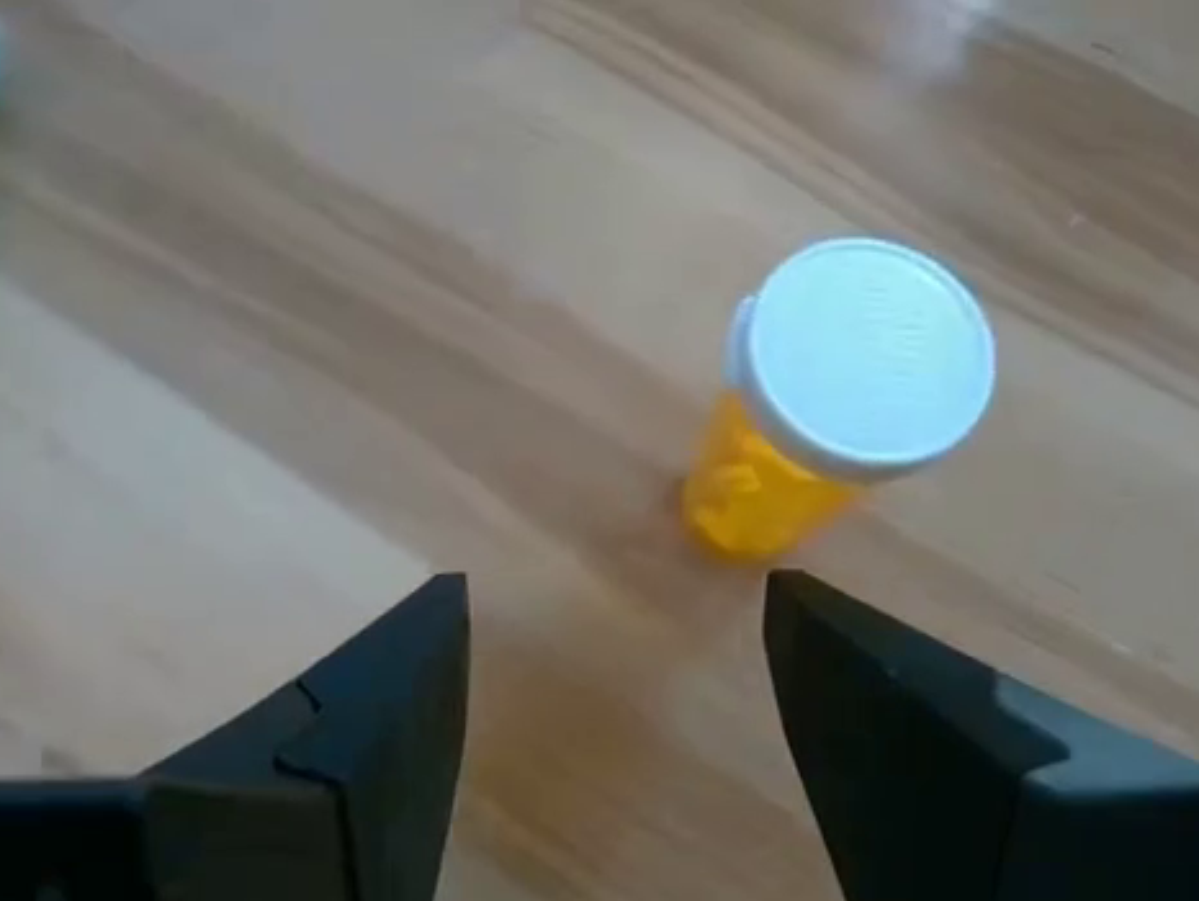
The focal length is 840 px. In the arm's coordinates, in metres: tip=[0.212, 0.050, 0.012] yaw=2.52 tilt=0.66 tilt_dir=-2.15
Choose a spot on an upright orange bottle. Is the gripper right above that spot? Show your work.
Upright orange bottle: pixel (824, 408)
Going straight down, the gripper lands at: (622, 625)
Offset right in the picture ≈ 0.018 m
Offset up in the picture ≈ 0.015 m
Picture right, in the arm's axes = (cos(yaw), sin(yaw)) = (cos(2.52), sin(2.52)) = (-0.813, 0.582)
Picture up, in the arm's axes = (-sin(yaw), cos(yaw)) = (-0.582, -0.813)
Move = offset right × picture right + offset up × picture up = 0.018 × (-0.813, 0.582) + 0.015 × (-0.582, -0.813) = (-0.023, -0.002) m
Target = tip + move = (0.212, 0.050) + (-0.023, -0.002) = (0.189, 0.048) m
Length of the move = √((-0.023)² + (-0.002)²) = 0.023 m
Lined up (within 0.02 m)? 0.023 ≥ 0.02, so no
